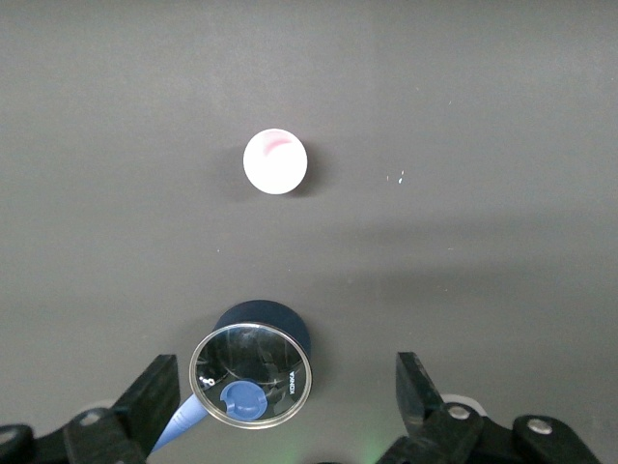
Check whether the distance from the camera to pixel (x=15, y=316) is below 110 centimetres. (yes/no) Answer: yes
Which of these two is further from the camera: pixel (x=181, y=181), pixel (x=292, y=424)? Answer: Pixel (x=292, y=424) is further.
Please give distance of pixel (x=33, y=88) from pixel (x=181, y=181). (in cm) Answer: 23.2 centimetres
How far away from the viewer does pixel (x=467, y=390) sit? (in cm) Answer: Around 61.3 centimetres.
Determine the distance from pixel (x=41, y=228) to pixel (x=467, y=390). (in cm) Answer: About 72.2 centimetres apart.
From this vantage point, how far off is pixel (x=33, y=88)? (in cm) Answer: It's roughly 51.0 centimetres from the lens.
